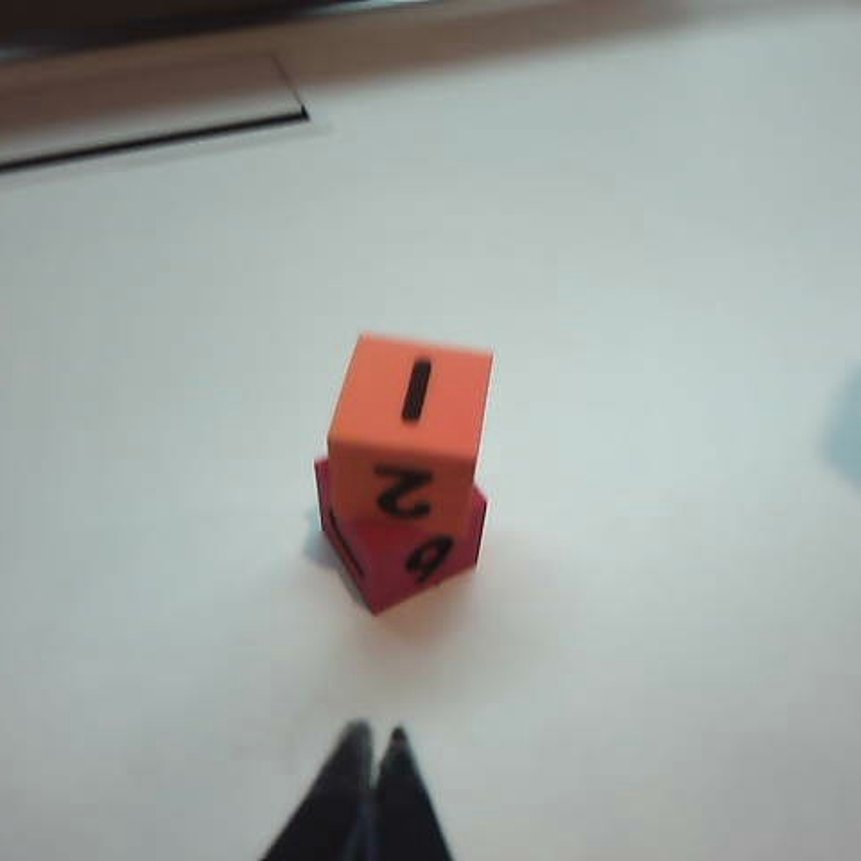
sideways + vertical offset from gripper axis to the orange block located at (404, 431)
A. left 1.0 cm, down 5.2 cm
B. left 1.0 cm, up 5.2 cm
A.
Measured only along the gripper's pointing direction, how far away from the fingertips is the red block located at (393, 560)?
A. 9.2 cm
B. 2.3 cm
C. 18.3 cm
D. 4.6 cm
C.
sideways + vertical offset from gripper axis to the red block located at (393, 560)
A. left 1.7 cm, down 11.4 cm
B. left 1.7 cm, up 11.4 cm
A.
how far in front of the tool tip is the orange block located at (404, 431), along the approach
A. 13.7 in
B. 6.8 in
B.
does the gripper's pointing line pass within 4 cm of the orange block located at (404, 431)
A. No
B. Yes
A.
